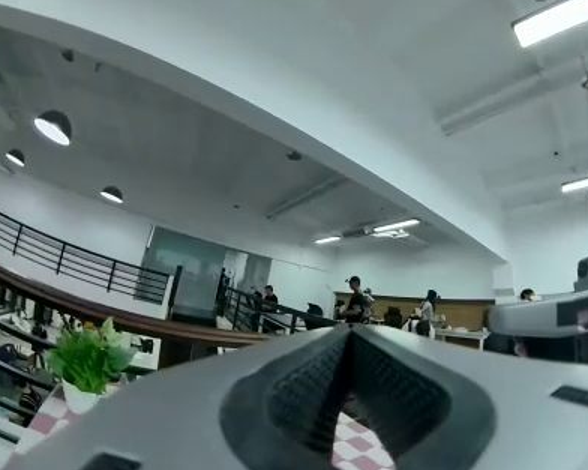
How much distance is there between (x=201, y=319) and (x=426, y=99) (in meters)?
6.455

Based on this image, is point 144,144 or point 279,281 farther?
point 279,281

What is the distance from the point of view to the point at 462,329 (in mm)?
3593

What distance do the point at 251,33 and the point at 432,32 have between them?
1724 mm

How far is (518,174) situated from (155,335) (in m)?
4.776

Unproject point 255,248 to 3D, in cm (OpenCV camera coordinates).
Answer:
(-99.2, 35.2, 595.3)

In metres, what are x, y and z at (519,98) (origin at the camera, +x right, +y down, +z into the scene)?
(2.385, -1.485, 1.422)

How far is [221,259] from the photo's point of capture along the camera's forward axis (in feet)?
19.753

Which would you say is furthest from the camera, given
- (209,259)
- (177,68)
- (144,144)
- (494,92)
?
(209,259)

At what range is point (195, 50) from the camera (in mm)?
1012

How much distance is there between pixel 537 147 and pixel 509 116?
2.917ft

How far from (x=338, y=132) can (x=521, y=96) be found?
2.262 meters

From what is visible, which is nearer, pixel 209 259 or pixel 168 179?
pixel 168 179

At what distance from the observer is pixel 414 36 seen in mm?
1515

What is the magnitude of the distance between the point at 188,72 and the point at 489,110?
2.959 meters

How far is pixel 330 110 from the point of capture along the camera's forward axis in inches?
56.09

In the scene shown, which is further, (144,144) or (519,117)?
(144,144)

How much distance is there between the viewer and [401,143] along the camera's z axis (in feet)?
5.931

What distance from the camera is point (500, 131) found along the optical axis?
1.996 m

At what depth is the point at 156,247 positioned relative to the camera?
17.751 feet

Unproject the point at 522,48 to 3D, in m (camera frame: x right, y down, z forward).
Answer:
(2.160, -1.852, 1.064)

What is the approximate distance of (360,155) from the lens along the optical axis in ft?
4.924

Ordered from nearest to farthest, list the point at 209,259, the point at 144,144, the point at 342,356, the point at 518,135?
the point at 342,356
the point at 518,135
the point at 144,144
the point at 209,259
